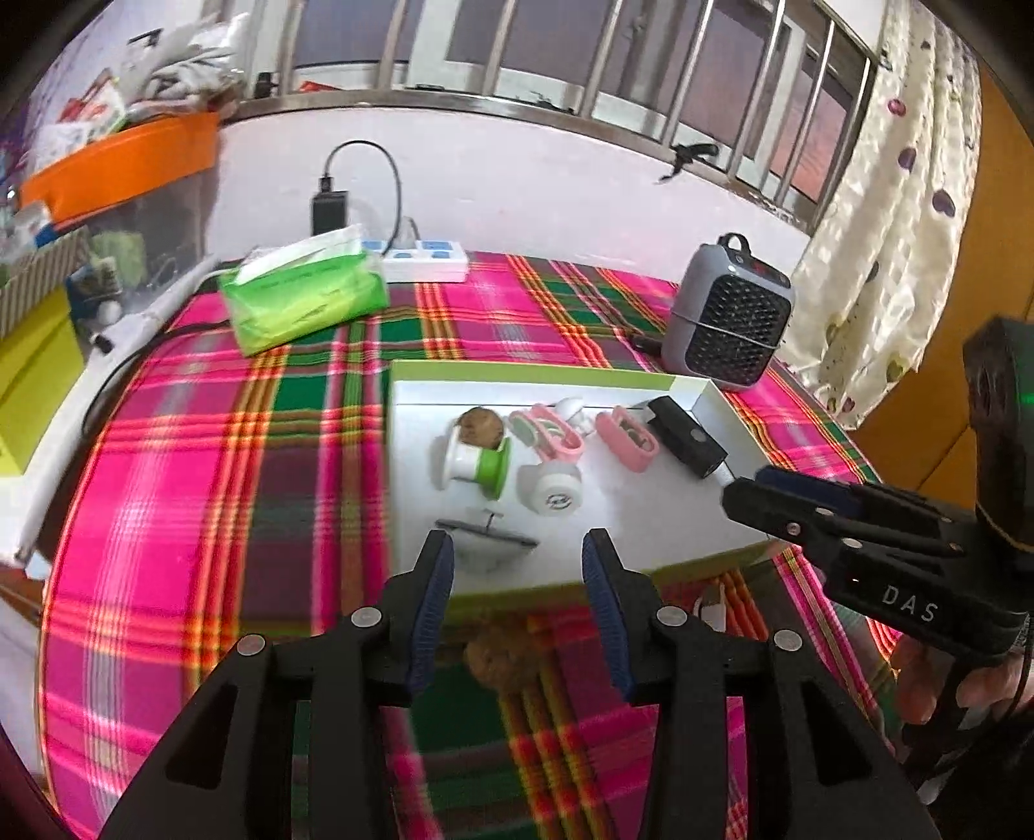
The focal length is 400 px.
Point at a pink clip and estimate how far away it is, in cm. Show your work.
Location: (622, 433)
Edges: (608, 413), (649, 464)
Size in the image = sqrt((649 - 608)**2 + (464 - 413)**2) = 65 px
Physical size ~ 4.3 cm
Distance = focal length * physical size / size in the image = 400 * 4.3 / 65 = 26.5 cm
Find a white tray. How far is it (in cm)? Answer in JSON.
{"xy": [665, 520], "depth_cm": 22.6}
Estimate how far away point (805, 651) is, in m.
0.057
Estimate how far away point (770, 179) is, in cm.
55.2
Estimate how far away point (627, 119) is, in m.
0.467
